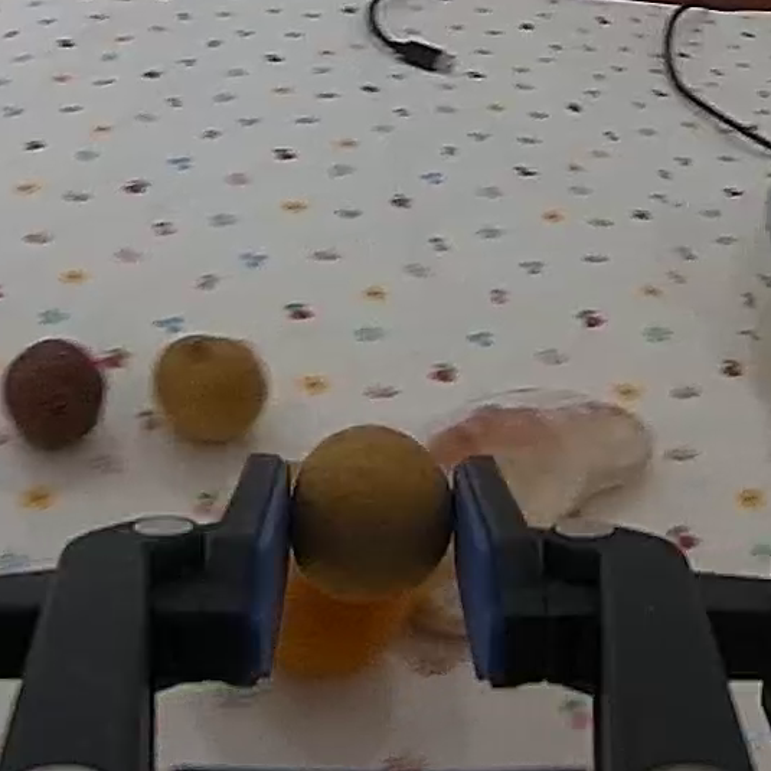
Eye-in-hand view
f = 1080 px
Query: How broad is the green-brown fruit at <209, 386>? Reply in plain English.
Result: The breadth of the green-brown fruit at <209, 386> is about 3cm.
